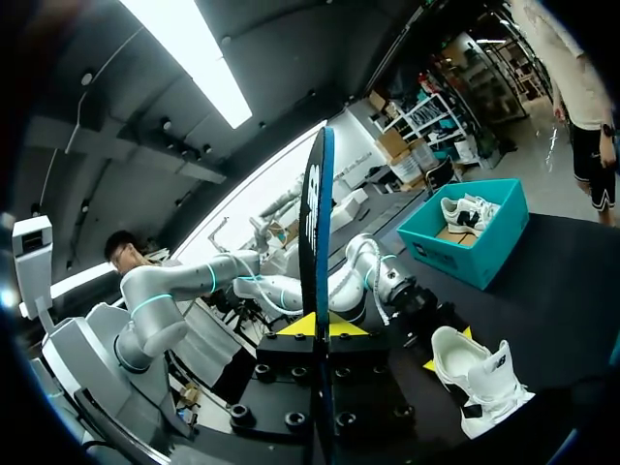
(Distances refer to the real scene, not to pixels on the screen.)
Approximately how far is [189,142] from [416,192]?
3.547 meters

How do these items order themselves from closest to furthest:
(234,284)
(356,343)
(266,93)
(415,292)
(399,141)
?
(356,343) → (415,292) → (234,284) → (399,141) → (266,93)

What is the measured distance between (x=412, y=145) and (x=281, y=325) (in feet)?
9.112

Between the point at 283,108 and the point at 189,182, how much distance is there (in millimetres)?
2841

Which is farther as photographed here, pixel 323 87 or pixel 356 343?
pixel 323 87

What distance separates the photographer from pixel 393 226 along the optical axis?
1231mm

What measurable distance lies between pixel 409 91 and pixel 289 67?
2.157 metres

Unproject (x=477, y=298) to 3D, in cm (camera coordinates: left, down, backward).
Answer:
(-36.9, 14.5, -37.2)

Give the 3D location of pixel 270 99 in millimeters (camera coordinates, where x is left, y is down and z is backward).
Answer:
(1085, -2866, -3376)

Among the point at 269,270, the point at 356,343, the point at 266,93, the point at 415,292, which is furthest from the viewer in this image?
the point at 269,270

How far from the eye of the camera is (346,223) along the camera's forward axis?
2029 millimetres

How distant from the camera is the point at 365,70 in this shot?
10.213 feet

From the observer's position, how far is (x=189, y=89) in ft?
5.397

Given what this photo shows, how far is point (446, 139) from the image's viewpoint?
9.003 feet

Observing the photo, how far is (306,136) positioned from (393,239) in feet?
13.788

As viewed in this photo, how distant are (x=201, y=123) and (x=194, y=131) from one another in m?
0.175

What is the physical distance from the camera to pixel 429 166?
8.250ft

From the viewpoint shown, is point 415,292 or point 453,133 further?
point 453,133

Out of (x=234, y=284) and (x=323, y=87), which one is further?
(x=323, y=87)

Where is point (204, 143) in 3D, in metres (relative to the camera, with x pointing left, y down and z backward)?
(2.261, -1.808, -3.100)

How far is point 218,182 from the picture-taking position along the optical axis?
4.299 m

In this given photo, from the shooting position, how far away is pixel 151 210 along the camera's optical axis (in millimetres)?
3368

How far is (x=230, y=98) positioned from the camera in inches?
57.71
